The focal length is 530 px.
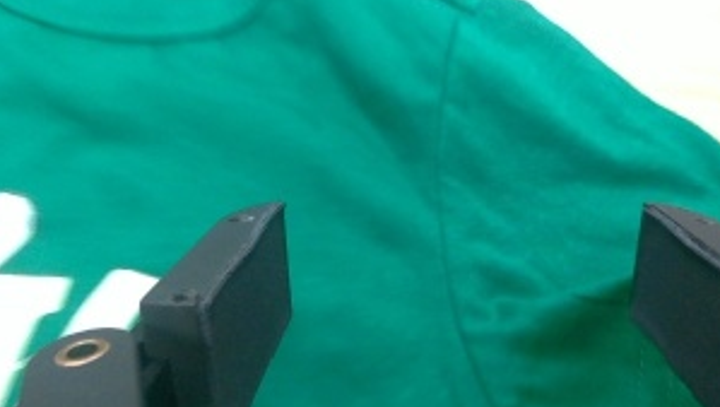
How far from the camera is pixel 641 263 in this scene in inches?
3.43

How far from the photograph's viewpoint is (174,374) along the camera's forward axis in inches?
2.66

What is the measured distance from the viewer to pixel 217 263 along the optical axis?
0.075 m

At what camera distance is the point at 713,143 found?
0.427ft

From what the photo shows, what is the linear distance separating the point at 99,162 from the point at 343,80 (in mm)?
65

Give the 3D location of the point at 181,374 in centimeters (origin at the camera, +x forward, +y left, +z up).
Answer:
(6.8, 2.2, -2.1)

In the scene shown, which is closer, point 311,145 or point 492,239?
point 492,239

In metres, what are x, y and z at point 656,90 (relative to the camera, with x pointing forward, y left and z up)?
(0.152, -0.092, 0.035)

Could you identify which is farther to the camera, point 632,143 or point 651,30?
point 651,30

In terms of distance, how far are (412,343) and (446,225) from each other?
1.09 inches

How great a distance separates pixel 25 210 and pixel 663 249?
0.462 feet

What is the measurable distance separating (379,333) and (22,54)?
13.5 cm

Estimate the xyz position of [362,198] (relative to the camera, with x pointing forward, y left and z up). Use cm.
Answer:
(12.3, -0.1, 0.1)

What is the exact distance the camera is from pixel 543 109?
0.427ft

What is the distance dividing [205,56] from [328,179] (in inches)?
2.50

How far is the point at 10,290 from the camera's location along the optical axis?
0.435 feet

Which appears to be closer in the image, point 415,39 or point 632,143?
point 632,143

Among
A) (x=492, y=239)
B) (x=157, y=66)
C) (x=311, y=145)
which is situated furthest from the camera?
(x=157, y=66)

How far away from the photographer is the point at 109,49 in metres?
0.165

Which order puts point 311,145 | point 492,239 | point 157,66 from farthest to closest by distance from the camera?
point 157,66, point 311,145, point 492,239

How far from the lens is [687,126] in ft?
0.438

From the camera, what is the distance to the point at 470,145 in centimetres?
12.9
